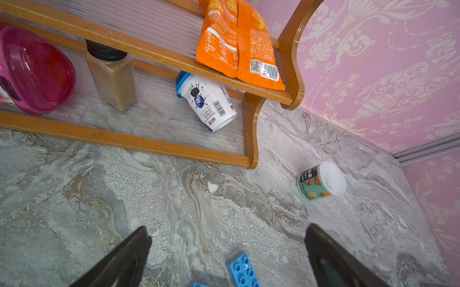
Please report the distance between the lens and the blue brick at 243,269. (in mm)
236 millimeters
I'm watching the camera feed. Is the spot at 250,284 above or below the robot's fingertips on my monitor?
below
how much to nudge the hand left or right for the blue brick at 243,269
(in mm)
right 22 millimeters
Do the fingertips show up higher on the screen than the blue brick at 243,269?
yes
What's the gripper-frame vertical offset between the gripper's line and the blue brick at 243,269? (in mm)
down 176 millimeters
